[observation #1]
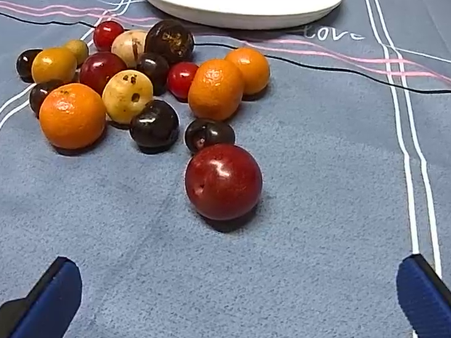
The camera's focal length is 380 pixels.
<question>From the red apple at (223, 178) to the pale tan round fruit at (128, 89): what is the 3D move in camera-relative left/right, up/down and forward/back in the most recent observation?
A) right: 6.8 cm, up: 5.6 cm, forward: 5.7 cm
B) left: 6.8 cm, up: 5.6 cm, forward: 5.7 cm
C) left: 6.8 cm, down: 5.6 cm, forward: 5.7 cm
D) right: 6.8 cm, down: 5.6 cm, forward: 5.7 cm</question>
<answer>B) left: 6.8 cm, up: 5.6 cm, forward: 5.7 cm</answer>
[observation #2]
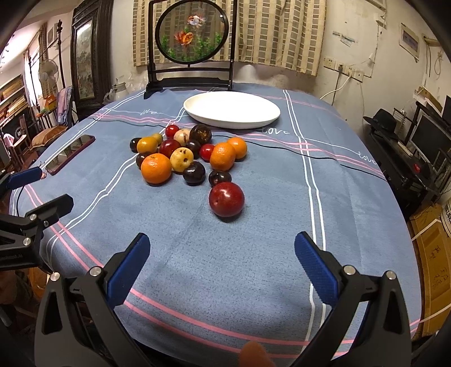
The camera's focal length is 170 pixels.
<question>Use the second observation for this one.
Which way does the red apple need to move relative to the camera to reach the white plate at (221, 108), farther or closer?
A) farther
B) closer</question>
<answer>A) farther</answer>
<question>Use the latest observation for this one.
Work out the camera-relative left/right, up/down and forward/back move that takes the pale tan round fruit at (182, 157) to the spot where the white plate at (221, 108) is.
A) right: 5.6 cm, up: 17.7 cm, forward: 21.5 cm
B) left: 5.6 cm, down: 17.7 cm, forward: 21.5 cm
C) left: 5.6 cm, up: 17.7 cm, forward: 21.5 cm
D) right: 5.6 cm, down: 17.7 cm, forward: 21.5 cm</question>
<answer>A) right: 5.6 cm, up: 17.7 cm, forward: 21.5 cm</answer>
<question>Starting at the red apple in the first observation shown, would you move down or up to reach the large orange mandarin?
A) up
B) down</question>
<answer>A) up</answer>
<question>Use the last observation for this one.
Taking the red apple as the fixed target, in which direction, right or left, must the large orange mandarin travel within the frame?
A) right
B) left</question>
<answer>A) right</answer>
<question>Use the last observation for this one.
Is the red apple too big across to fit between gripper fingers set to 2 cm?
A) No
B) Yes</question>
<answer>B) Yes</answer>
